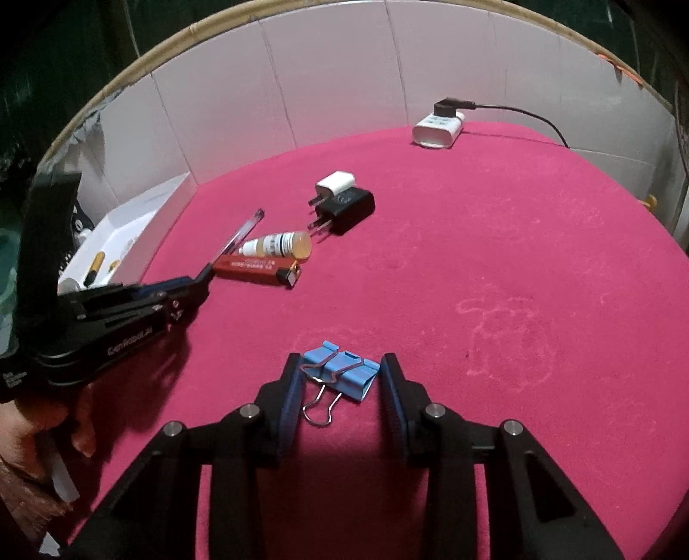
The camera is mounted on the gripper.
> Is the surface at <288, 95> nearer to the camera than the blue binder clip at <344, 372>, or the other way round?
the blue binder clip at <344, 372>
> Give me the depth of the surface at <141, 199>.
around 37.1 centimeters
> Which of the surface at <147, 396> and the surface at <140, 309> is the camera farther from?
the surface at <147, 396>
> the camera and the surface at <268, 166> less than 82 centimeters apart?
yep
